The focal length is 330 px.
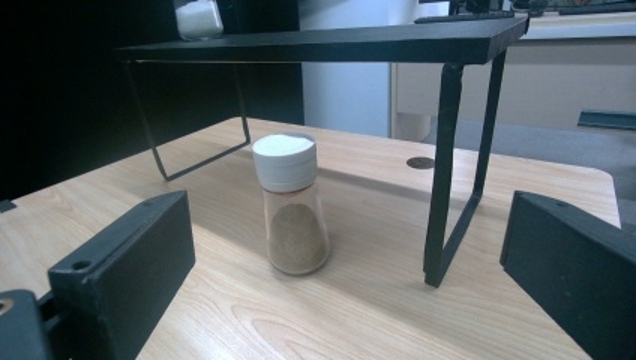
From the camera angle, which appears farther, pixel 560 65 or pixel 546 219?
pixel 560 65

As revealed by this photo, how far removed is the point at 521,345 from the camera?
28.6cm

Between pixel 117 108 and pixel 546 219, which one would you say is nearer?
pixel 546 219

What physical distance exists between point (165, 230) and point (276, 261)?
0.326 m

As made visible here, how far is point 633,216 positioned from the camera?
1358 millimetres

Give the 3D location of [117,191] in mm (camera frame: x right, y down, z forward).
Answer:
(-413, 23, 671)

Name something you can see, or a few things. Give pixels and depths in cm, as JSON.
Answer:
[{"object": "brown jar", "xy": [293, 215], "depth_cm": 35.6}]

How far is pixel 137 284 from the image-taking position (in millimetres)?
70

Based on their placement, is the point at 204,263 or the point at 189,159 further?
the point at 189,159

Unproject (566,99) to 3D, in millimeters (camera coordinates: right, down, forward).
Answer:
(1156, -374, 1504)

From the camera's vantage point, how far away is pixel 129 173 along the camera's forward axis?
0.762m

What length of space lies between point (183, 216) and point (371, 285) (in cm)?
31.8

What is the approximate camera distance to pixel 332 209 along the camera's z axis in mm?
538

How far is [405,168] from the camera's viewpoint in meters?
0.657

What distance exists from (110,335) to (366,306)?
0.314 metres

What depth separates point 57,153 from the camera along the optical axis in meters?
1.017

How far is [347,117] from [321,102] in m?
0.190

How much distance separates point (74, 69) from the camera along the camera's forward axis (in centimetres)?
100.2
